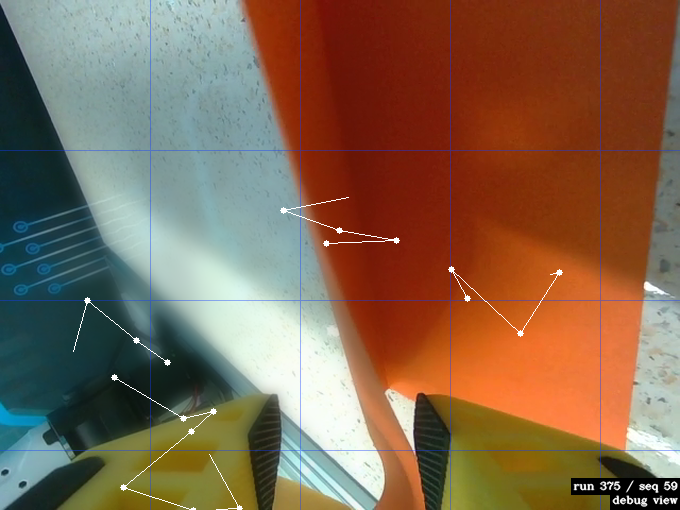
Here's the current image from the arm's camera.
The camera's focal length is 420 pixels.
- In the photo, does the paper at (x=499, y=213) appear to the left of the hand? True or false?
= false
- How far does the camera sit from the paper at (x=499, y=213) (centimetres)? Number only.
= 11.5
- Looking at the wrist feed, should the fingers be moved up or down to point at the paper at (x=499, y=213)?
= up
